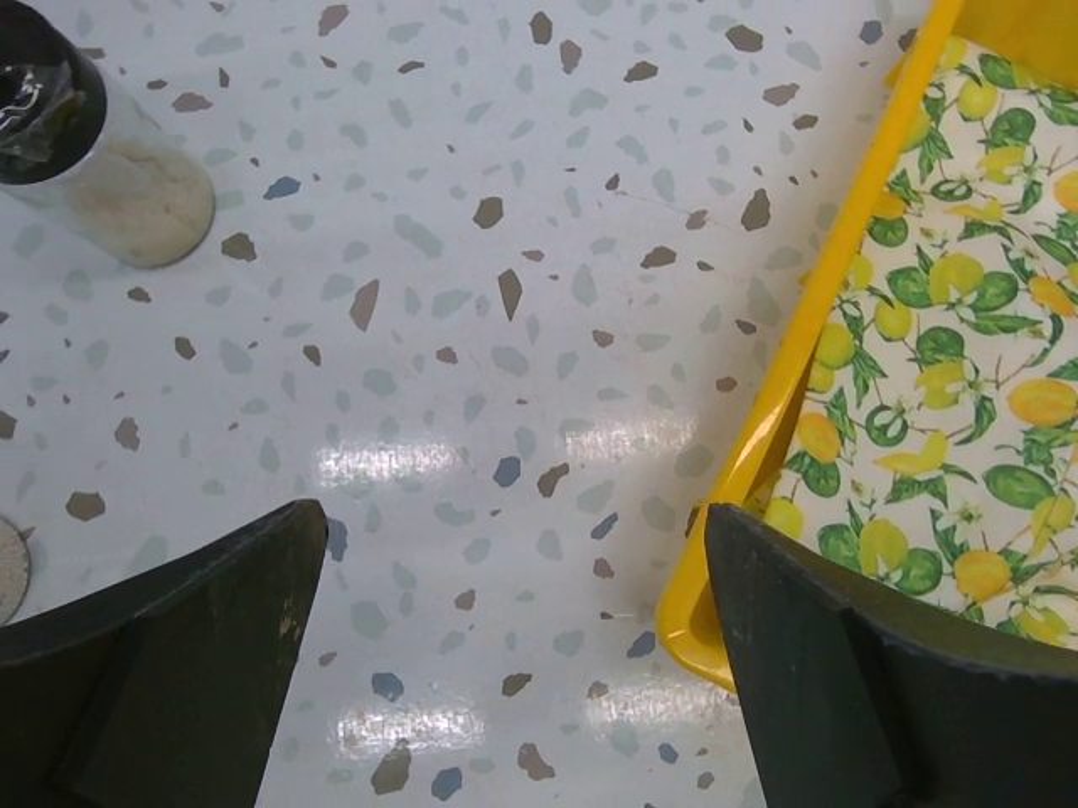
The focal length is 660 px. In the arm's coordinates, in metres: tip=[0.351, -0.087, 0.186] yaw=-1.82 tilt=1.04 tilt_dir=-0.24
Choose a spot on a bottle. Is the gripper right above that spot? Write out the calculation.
Bottle: at (85, 155)
Where the gripper would land: (532, 529)
Error right in the picture ≈ -0.174 m
Error up in the picture ≈ 0.141 m
Picture right, in the arm's axes = (cos(yaw), sin(yaw)) = (cos(-1.82), sin(-1.82)) = (-0.247, -0.969)
Picture up, in the arm's axes = (-sin(yaw), cos(yaw)) = (0.969, -0.247)
Move = error right × picture right + error up × picture up = -0.174 × (-0.247, -0.969) + 0.141 × (0.969, -0.247) = (0.180, 0.134) m
New position = tip + move = (0.351, -0.087) + (0.180, 0.134) = (0.531, 0.047) m
Distance to move = √(0.180² + 0.134²) = 0.224 m
Lined up (within 0.02 m)? 0.224 ≥ 0.02, so no
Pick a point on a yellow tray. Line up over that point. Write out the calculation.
Yellow tray: at (1031, 32)
Where the gripper would land: (532, 529)
Error right in the picture ≈ 0.252 m
Error up in the picture ≈ 0.247 m
Picture right, in the arm's axes = (cos(yaw), sin(yaw)) = (cos(-1.82), sin(-1.82)) = (-0.247, -0.969)
Picture up, in the arm's axes = (-sin(yaw), cos(yaw)) = (0.969, -0.247)
Move = error right × picture right + error up × picture up = 0.252 × (-0.247, -0.969) + 0.247 × (0.969, -0.247) = (0.177, -0.305) m
New position = tip + move = (0.351, -0.087) + (0.177, -0.305) = (0.528, -0.392) m
Distance to move = √(0.177² + (-0.305)²) = 0.353 m
Already lined up (within 0.02 m)? 0.353 ≥ 0.02, so no
